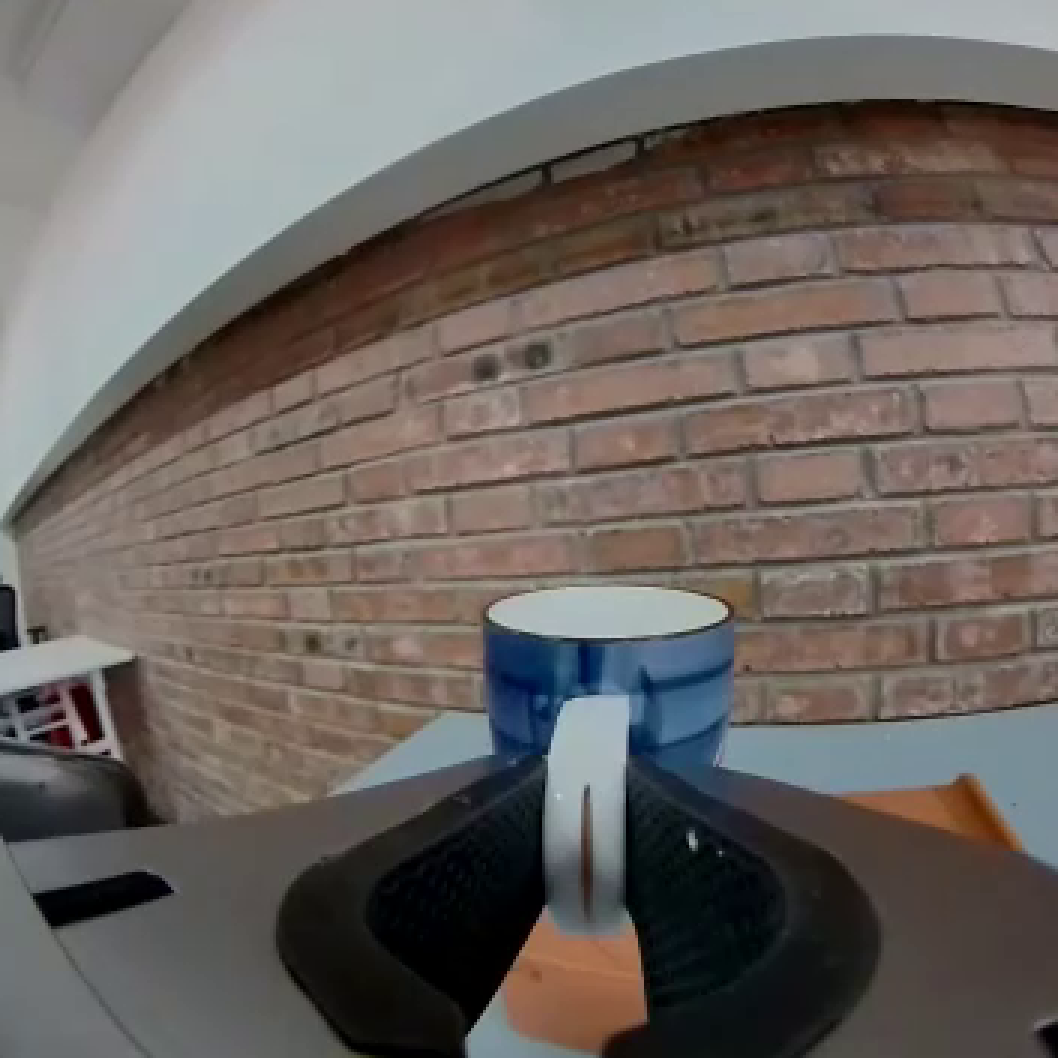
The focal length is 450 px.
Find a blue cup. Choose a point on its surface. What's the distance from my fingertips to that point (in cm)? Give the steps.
Where the fingertips would meet: pixel (552, 750), depth ≈ 10.7 cm
Blue cup: pixel (657, 648), depth ≈ 11.5 cm
Forward = object depth - fingertip depth = 11.5 - 10.7 = 0.8 cm
Right of the fingertips ≈ 2.7 cm
Down from the fingertips ≈ -2.4 cm
Straight-line distance = √(forward² + right² + down²) = √(0.8² + 2.7² + (-2.4)²) = 3.7 cm
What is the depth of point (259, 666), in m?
0.732
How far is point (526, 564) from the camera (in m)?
0.525
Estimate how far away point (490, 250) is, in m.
0.509
